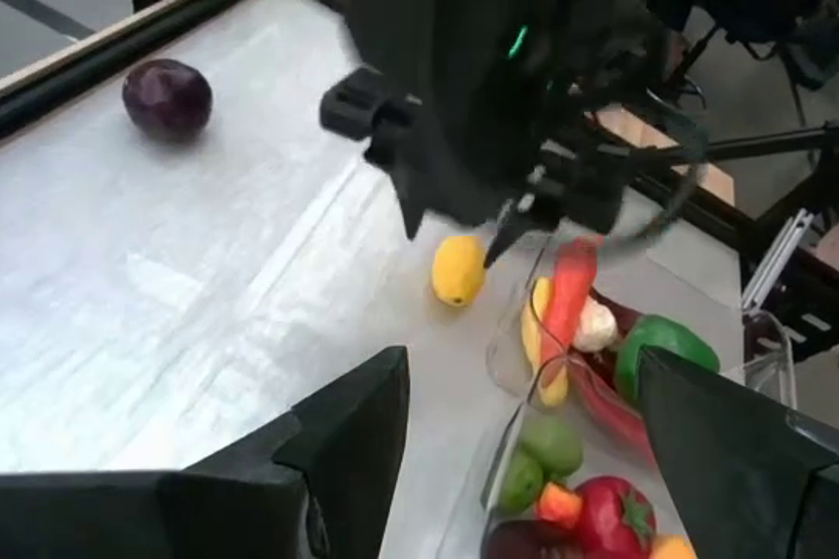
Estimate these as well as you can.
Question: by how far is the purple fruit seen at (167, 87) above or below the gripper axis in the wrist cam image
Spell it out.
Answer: Seven centimetres up.

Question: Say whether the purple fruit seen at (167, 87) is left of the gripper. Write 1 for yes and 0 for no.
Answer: 1

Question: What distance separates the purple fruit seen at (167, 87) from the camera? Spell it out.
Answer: Forty-one centimetres.

